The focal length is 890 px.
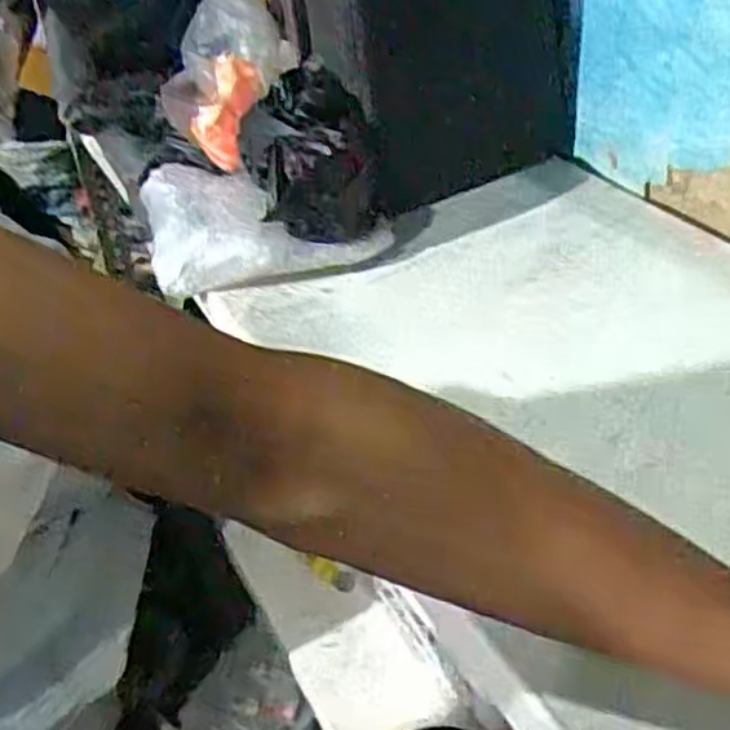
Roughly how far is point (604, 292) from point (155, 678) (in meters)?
0.73

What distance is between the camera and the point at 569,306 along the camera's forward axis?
0.75 metres

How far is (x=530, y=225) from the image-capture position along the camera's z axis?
0.80 metres

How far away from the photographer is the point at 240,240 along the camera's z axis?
78.5cm

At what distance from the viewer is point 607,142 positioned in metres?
0.84

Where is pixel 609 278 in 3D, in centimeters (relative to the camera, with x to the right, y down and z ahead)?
(20.8, -7.4, 75.5)

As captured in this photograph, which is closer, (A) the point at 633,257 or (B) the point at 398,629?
(A) the point at 633,257

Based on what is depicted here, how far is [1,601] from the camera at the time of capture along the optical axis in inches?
35.98

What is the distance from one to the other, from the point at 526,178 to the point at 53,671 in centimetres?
72.5

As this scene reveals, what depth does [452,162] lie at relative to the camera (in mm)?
933

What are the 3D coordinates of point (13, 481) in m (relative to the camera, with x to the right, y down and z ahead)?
(-0.327, 0.108, 0.827)

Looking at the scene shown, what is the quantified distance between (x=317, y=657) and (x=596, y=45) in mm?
704

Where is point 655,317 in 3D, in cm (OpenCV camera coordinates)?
(23.6, -3.9, 72.0)

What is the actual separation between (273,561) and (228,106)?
0.56m

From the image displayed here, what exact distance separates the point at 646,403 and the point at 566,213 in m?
0.26

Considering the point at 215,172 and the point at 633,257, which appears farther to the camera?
the point at 215,172

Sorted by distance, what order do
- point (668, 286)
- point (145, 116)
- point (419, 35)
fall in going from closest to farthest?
point (668, 286) → point (419, 35) → point (145, 116)

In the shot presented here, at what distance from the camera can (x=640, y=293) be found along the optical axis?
737 millimetres

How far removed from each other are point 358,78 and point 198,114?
6.23 inches

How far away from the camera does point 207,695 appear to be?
107.9 cm

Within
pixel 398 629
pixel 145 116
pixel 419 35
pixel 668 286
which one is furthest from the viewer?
pixel 398 629

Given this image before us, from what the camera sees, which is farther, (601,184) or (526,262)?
(601,184)

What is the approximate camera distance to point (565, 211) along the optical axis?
81.5cm
